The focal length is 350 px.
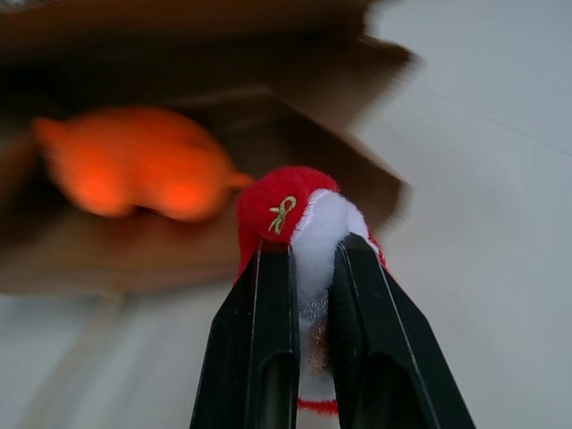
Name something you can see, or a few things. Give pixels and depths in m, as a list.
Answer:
- orange plush toy [135, 164]: 0.173 m
- red-and-white plush toy [286, 210]: 0.084 m

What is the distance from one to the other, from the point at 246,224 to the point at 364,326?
0.143ft

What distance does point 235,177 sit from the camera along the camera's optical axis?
0.199 m

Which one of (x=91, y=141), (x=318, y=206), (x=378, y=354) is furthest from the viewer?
(x=91, y=141)

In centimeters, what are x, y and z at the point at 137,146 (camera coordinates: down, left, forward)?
(-3.4, 7.3, 17.7)

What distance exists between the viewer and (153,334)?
171mm

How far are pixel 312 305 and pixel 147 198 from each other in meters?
0.126

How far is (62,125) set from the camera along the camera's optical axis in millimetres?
175

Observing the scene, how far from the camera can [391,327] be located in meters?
0.061

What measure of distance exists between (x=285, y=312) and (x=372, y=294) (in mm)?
17

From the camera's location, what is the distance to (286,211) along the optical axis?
3.29 inches

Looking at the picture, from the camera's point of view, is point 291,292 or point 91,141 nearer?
point 291,292

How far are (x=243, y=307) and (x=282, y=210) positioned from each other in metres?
0.028

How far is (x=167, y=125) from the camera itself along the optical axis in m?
0.190

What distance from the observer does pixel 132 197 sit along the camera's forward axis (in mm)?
174

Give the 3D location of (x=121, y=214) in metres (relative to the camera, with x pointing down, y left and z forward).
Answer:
(0.000, 0.085, 0.189)

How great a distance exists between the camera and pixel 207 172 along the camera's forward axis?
0.181 m

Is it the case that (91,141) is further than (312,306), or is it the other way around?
(91,141)
